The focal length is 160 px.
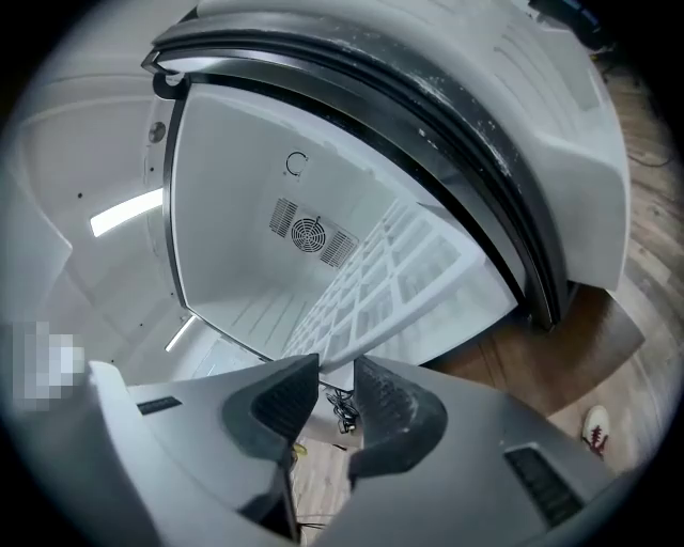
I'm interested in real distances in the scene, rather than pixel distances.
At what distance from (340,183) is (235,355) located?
192.85 inches

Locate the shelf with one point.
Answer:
[389,283]

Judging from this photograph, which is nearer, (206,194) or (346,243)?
(206,194)

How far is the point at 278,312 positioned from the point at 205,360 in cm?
457.3

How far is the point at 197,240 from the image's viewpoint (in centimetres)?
20.7

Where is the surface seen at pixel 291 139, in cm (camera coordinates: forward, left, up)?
(24.1, 9.1, 24.9)

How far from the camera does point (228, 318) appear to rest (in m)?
0.297

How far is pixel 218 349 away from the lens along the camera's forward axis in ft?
11.069

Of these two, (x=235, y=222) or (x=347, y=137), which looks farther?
(x=235, y=222)

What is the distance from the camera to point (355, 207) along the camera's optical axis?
11.99 inches

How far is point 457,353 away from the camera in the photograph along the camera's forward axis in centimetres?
22.7

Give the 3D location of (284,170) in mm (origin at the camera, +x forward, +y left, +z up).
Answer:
(280, 110, 206)

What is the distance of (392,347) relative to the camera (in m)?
0.305

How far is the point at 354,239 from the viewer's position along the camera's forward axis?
0.346 metres

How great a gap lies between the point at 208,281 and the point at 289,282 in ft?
0.667

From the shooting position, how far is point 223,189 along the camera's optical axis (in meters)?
0.205

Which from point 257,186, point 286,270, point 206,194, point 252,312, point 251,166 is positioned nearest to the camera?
point 206,194

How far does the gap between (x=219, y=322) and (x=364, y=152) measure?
37.4 centimetres
